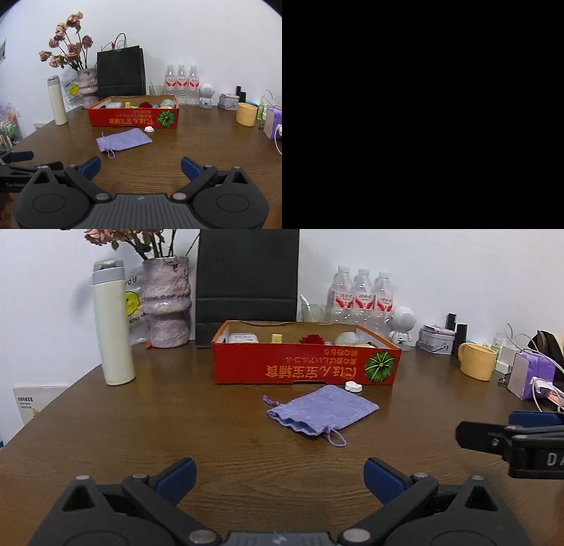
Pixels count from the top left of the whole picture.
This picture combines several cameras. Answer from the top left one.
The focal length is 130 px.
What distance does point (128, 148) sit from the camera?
332mm

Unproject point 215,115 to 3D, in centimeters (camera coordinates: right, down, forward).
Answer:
(33.4, -5.2, 52.8)

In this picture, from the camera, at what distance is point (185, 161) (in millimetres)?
121

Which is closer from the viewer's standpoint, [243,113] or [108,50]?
[243,113]

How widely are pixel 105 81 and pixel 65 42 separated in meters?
0.498

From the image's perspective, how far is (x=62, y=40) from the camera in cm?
46.5

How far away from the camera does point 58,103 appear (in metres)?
0.490

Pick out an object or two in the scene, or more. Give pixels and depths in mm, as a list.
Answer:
- lilac pouch [124,142]: 356 mm
- red box [133,117]: 431 mm

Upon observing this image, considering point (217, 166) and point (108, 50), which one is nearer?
point (217, 166)

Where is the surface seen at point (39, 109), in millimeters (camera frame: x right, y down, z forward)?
(-992, -168, 981)

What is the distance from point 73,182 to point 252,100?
3.100 feet

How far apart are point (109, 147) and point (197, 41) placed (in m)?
0.687

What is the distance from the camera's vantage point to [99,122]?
18.27 inches

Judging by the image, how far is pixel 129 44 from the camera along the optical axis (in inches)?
25.02

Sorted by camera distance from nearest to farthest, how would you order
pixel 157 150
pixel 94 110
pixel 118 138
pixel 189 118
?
pixel 157 150 → pixel 118 138 → pixel 94 110 → pixel 189 118

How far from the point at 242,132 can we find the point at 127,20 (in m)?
0.801

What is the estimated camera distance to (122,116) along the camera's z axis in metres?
0.437

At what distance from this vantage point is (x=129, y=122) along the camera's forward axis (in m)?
0.442
